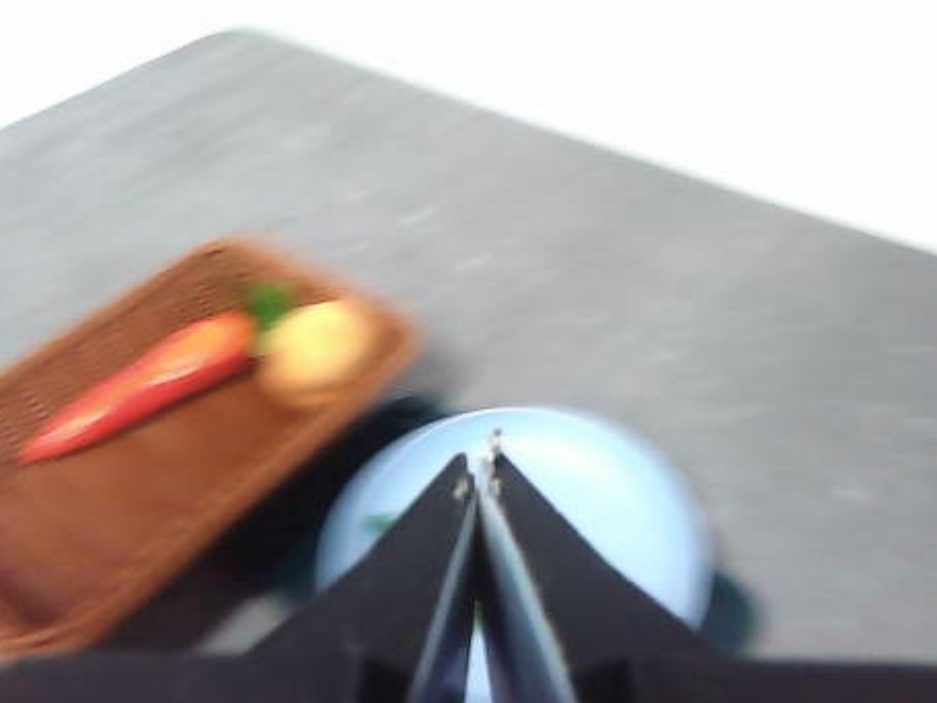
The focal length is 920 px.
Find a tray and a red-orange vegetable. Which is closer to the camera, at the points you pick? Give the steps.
Tray: at (40, 553), depth ≈ 52.8 cm
Red-orange vegetable: at (208, 352), depth ≈ 59.6 cm
Depths: 52.8 < 59.6
Answer: tray
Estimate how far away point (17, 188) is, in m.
0.84
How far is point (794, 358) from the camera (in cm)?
65.3
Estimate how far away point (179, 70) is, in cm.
100.8
